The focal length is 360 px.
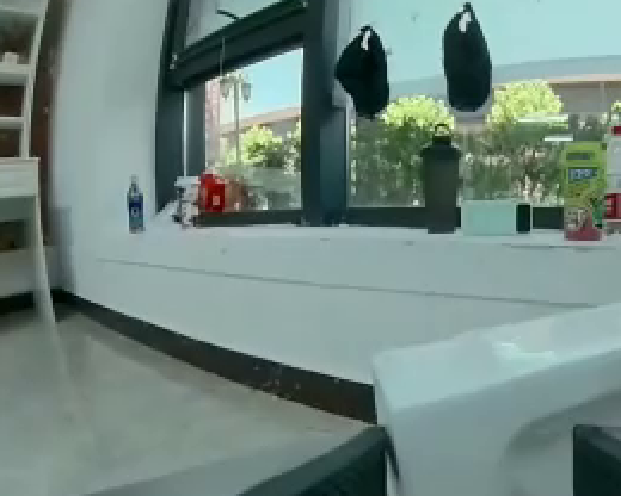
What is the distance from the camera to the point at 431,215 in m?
0.75

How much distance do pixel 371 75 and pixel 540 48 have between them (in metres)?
0.47

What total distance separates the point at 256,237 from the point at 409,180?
0.43 meters

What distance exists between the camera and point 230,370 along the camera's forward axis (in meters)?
1.00

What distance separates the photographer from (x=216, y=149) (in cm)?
156.2

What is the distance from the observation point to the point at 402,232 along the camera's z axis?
2.478 ft

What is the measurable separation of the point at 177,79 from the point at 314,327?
1354mm

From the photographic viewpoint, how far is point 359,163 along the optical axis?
107.7cm

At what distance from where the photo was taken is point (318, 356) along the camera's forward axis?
769mm

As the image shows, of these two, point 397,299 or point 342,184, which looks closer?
point 397,299

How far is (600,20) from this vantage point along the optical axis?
572mm

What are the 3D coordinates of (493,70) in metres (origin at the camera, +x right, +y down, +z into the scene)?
(0.417, -0.462, 0.772)

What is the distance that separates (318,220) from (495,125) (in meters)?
0.55

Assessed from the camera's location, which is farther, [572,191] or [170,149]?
[170,149]

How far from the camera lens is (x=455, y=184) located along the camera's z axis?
712 mm

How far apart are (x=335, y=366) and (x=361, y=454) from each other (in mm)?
690

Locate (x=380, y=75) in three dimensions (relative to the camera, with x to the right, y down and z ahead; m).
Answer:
(0.167, -0.490, 0.972)

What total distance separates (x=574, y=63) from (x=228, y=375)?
3.903 feet

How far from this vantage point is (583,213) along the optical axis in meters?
0.47

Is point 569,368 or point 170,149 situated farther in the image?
point 170,149

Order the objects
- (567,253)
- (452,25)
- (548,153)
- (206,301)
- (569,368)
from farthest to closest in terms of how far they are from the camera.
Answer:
(206,301) → (452,25) → (548,153) → (567,253) → (569,368)

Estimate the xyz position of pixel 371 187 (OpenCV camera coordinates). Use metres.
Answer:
(0.169, -0.179, 1.058)

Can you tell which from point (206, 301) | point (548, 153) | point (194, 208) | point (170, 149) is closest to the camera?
point (548, 153)
